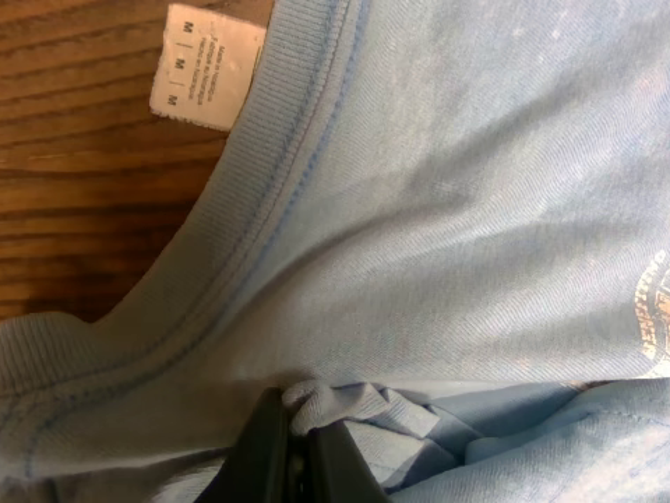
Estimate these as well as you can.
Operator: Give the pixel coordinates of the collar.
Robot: x=228, y=210
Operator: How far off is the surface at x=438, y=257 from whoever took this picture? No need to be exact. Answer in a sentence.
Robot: Its depth is about 128 mm.
